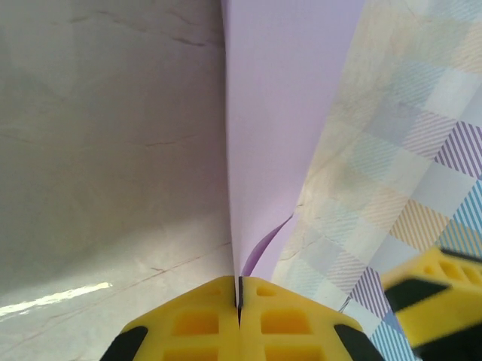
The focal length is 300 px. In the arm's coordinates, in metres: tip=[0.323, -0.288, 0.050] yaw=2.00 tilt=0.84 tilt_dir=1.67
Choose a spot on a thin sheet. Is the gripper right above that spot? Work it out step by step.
Thin sheet: pixel (286, 113)
Where the gripper would land: (179, 241)
Gap right in the image ≈ 0.057 m
Gap up in the image ≈ 0.031 m
Image right, in the arm's axes = (cos(yaw), sin(yaw)) = (cos(2.00), sin(2.00)) = (-0.416, 0.909)
Image up, in the arm's axes = (-sin(yaw), cos(yaw)) = (-0.909, -0.416)
Move = gap right × image right + gap up × image up = 0.057 × (-0.416, 0.909) + 0.031 × (-0.909, -0.416) = (-0.052, 0.039) m
Target = tip + move = (0.323, -0.288) + (-0.052, 0.039) = (0.271, -0.249) m
Length of the move = √((-0.052)² + 0.039²) = 0.065 m
Lined up (within 0.02 m)? 0.065 ≥ 0.02, so no
